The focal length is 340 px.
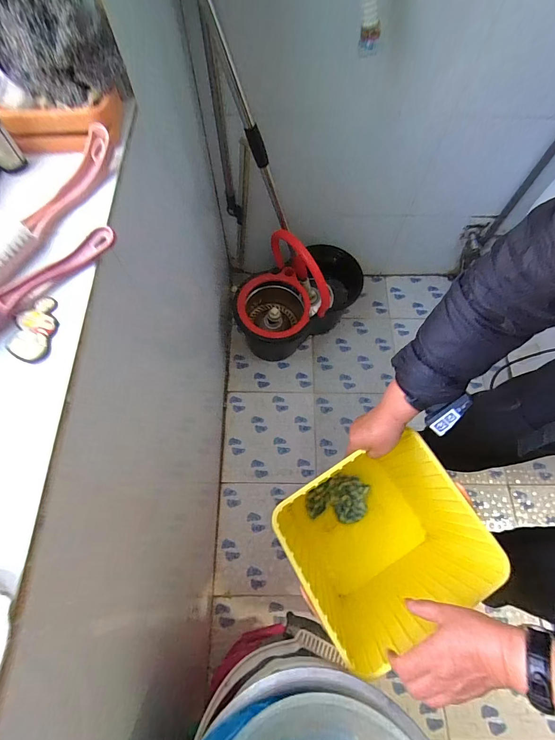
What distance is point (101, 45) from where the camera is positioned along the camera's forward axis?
1.195 ft

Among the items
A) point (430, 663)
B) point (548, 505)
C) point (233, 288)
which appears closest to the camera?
point (430, 663)

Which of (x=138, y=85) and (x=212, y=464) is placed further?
(x=212, y=464)

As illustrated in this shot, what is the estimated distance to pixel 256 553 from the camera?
1.021m

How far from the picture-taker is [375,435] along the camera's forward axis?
50.1cm

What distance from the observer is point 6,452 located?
28.2 cm

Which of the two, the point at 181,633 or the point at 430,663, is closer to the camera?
the point at 430,663

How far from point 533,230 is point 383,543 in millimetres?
642

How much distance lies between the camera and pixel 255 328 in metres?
1.041

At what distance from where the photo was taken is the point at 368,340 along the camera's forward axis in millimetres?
1351

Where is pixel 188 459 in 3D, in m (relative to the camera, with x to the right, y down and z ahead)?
(-0.292, 0.295, 1.128)

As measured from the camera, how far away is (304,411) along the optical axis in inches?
47.71

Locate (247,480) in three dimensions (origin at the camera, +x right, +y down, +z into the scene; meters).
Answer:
(-0.098, 0.361, 1.116)

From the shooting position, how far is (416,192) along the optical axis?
45.92 inches

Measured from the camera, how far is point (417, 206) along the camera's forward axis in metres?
1.213

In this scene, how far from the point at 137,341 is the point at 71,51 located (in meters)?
0.878

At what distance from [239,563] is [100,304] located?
92.1 cm

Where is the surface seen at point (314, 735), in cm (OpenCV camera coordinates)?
(5.0, 48.9, 45.9)

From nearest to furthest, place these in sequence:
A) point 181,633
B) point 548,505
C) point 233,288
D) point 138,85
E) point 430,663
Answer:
point 430,663, point 138,85, point 181,633, point 548,505, point 233,288

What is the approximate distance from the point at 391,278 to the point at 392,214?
0.310m

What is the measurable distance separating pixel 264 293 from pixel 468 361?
0.889 metres

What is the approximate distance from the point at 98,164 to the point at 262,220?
861 mm

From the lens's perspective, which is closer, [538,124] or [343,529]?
[343,529]
